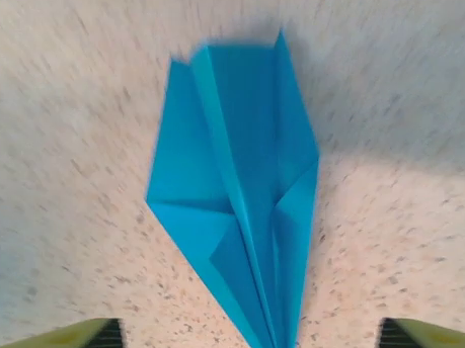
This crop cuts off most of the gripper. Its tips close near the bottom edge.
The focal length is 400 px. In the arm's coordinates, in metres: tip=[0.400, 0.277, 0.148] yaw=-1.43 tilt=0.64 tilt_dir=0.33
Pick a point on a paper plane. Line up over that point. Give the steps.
Paper plane: at (231, 191)
Spot straight below the gripper: (282, 294)
Offset right in the picture ≈ -0.026 m
Offset up in the picture ≈ 0.054 m
Picture right, in the arm's axes = (cos(yaw), sin(yaw)) = (cos(-1.43), sin(-1.43)) = (0.140, -0.990)
Picture up, in the arm's axes = (-sin(yaw), cos(yaw)) = (0.990, 0.140)
Move = offset right · picture right + offset up · picture up = -0.026 · (0.140, -0.990) + 0.054 · (0.990, 0.140) = (0.050, 0.033) m
New position = tip + move = (0.400, 0.277) + (0.050, 0.033) = (0.450, 0.310) m
Length of the move = √(0.050² + 0.033²) = 0.060 m
Lined up before moving (within 0.02 m)? 0.060 ≥ 0.02, so no
